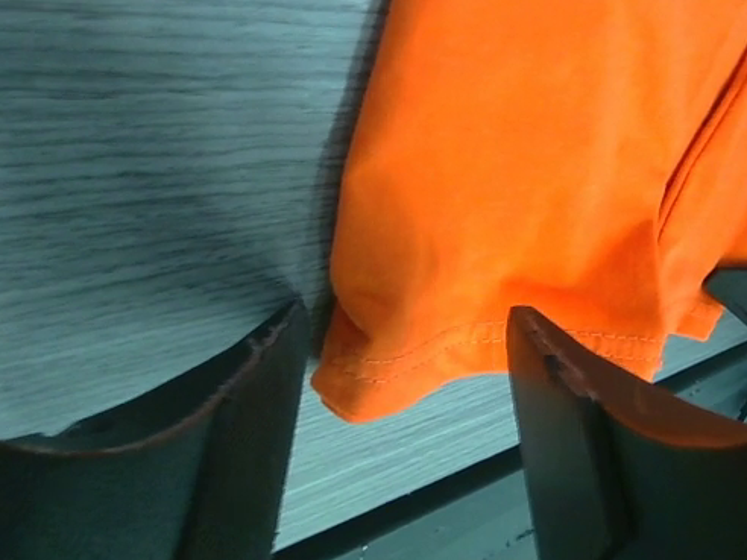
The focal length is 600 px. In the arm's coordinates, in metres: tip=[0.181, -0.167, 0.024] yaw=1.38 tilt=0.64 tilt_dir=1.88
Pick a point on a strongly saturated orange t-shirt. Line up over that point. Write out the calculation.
Strongly saturated orange t-shirt: at (623, 59)
Where the gripper would land: (405, 304)
Gap right in the picture ≈ 0.071 m
Gap up in the picture ≈ 0.051 m
Picture right, in the arm's axes = (cos(yaw), sin(yaw)) = (cos(1.38), sin(1.38)) = (0.190, 0.982)
Picture up, in the arm's axes = (-sin(yaw), cos(yaw)) = (-0.982, 0.190)
Move = gap right · picture right + gap up · picture up = 0.071 · (0.190, 0.982) + 0.051 · (-0.982, 0.190) = (-0.037, 0.079) m
Goal = tip + move = (0.181, -0.167) + (-0.037, 0.079) = (0.144, -0.088) m
Length of the move = √((-0.037)² + 0.079²) = 0.087 m
Lined up before the move (within 0.02 m)? 0.087 ≥ 0.02, so no
